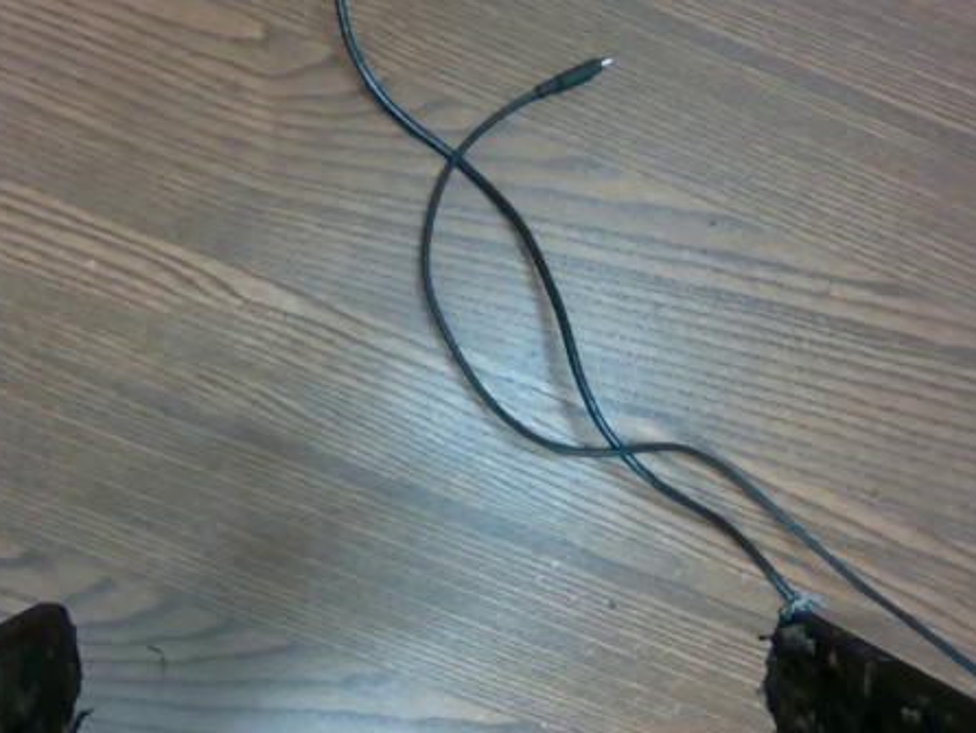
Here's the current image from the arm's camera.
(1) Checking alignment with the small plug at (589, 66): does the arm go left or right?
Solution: right
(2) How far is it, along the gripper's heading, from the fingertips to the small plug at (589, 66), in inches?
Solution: 13.4 inches
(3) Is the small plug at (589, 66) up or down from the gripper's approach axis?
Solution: up
